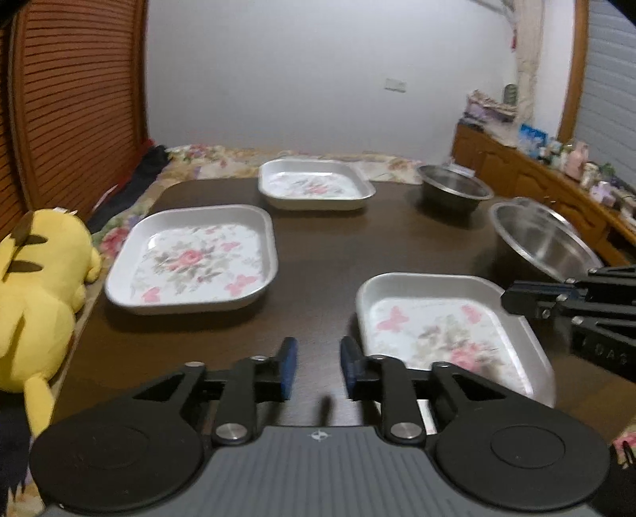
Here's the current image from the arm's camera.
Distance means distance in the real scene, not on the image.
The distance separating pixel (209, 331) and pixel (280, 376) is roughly 12.0 centimeters.
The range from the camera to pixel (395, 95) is 181.5 centimeters.
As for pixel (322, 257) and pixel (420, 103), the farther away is pixel (420, 103).
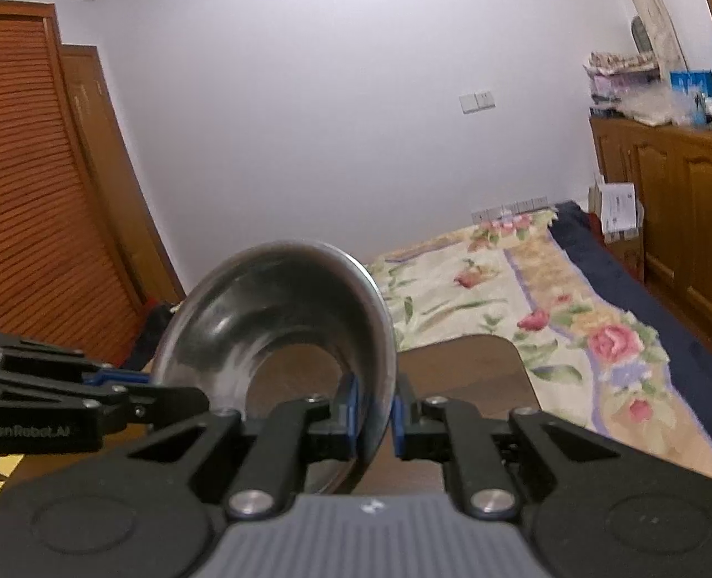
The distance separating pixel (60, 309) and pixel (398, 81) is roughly 171.1 centimeters.
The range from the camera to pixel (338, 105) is 186.8 centimeters.
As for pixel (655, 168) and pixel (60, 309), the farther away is pixel (655, 168).
